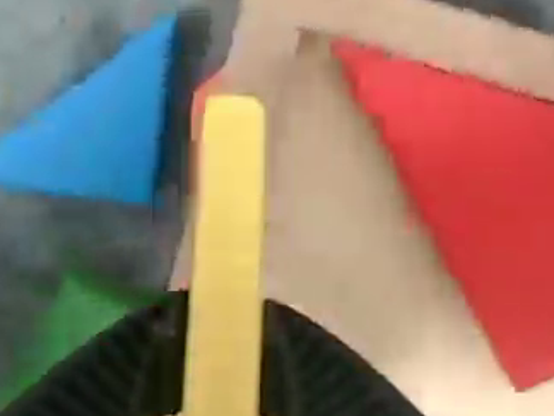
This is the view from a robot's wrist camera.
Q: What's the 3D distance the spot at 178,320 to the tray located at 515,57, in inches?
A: 2.9 inches
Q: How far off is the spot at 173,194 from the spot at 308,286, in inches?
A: 1.4 inches
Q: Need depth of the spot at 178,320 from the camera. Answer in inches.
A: 4.8 inches
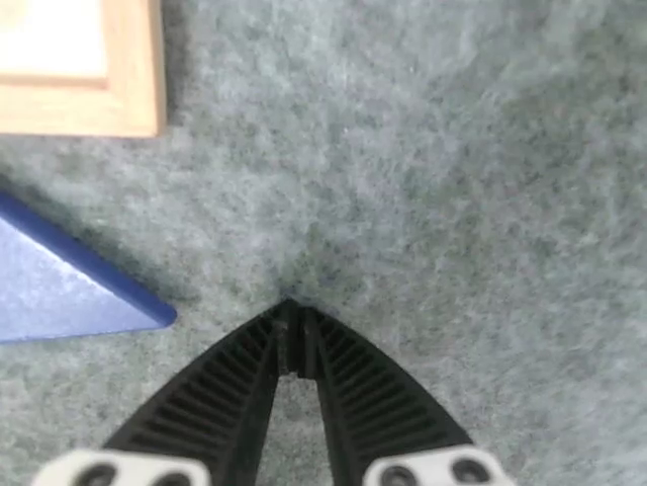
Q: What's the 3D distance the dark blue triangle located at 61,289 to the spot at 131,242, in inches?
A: 0.8 inches
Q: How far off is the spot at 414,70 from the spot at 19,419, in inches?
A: 5.8 inches
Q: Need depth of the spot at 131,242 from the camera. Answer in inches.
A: 4.7 inches
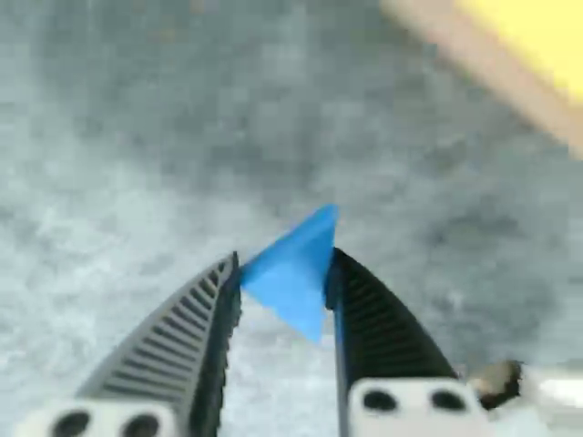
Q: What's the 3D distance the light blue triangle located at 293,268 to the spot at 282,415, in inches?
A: 5.1 inches
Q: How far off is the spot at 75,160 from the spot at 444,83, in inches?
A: 4.2 inches
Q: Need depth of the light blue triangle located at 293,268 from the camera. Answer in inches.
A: 4.7 inches
